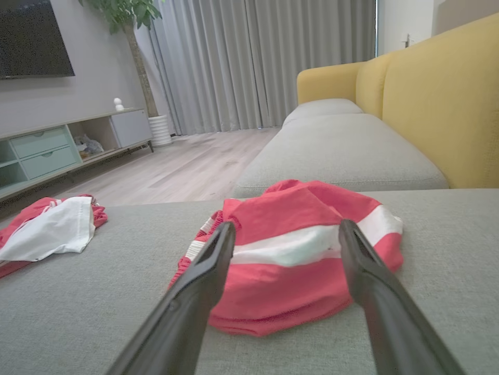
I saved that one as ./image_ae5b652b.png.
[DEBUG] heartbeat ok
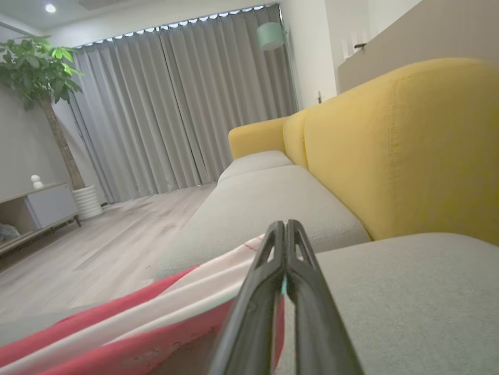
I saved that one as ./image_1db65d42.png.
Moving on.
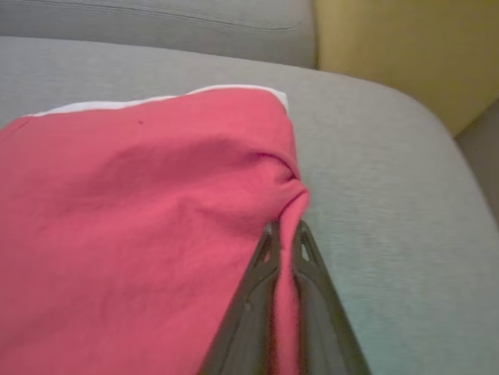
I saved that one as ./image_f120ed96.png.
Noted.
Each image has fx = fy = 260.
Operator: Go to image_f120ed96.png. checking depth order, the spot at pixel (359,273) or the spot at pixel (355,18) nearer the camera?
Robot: spot at pixel (359,273)
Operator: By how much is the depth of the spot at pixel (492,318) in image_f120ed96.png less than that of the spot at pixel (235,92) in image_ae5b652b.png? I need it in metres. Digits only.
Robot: 3.61
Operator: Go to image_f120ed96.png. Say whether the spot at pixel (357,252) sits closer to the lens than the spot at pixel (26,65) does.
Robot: yes
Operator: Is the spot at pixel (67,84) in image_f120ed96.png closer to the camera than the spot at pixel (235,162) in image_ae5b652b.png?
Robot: yes
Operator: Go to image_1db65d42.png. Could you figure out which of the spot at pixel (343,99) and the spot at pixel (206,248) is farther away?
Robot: spot at pixel (343,99)
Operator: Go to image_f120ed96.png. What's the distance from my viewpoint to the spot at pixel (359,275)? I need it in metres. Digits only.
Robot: 0.16
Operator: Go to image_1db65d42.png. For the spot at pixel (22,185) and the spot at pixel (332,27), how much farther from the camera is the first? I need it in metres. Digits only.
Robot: 1.13
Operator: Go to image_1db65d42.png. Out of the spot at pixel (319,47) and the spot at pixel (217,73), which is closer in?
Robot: spot at pixel (319,47)
